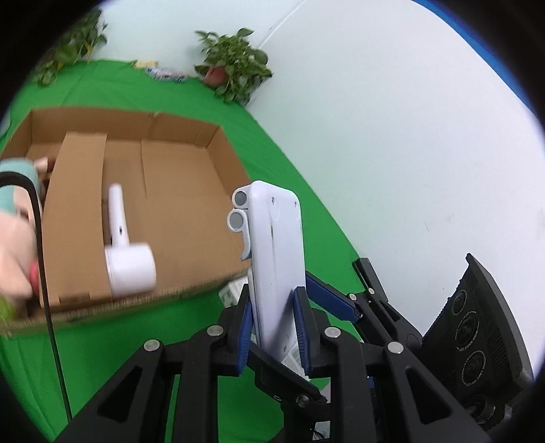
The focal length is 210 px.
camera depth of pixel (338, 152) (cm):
70.0
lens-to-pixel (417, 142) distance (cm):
51.2
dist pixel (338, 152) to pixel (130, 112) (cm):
66.6
